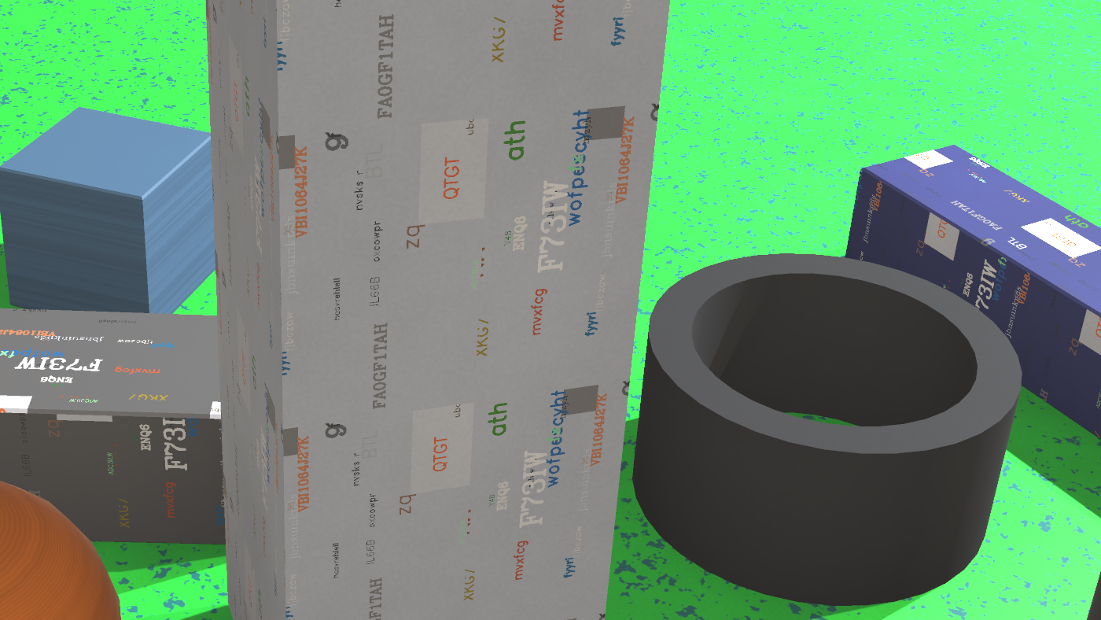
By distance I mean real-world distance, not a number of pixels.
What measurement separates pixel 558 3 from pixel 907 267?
30.3 cm

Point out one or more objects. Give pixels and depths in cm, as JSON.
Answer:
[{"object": "block", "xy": [108, 215], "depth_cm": 52.2}]

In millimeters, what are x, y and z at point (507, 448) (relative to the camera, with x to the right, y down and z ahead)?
(-8, 27, 350)

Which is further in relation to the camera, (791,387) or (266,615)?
(791,387)

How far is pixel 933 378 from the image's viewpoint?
0.497 m

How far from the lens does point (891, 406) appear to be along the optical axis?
51.4 centimetres

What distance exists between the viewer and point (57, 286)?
0.541 metres

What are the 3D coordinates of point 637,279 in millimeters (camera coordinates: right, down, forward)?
(17, -6, 339)

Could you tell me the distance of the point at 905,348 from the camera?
50.3 cm

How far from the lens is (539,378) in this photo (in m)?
0.344

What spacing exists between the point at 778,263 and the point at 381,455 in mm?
198

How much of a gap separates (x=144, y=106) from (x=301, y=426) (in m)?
0.380

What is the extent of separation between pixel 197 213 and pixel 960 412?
0.246 meters

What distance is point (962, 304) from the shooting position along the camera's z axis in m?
0.494

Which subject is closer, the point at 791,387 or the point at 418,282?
the point at 418,282

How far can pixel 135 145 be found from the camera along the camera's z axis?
54.3cm

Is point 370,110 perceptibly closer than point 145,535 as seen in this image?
Yes

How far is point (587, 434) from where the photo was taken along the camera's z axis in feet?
1.165
